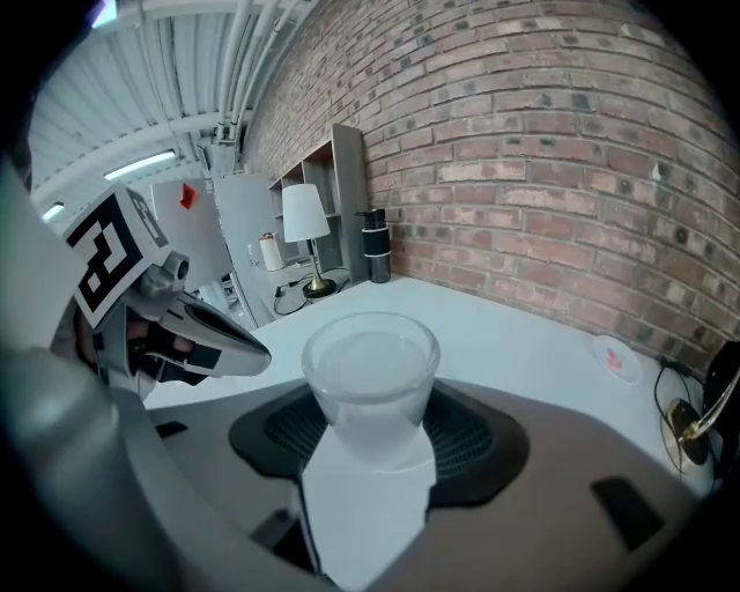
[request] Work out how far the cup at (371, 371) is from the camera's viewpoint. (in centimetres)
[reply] about 6.8 centimetres
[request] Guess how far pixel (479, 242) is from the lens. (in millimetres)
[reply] about 417 millimetres
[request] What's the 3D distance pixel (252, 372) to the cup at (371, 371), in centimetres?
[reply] about 13.5 centimetres
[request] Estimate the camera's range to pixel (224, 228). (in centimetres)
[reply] about 114.5 centimetres
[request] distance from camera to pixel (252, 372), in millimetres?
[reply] about 134 millimetres
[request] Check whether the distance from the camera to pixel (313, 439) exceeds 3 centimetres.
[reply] yes
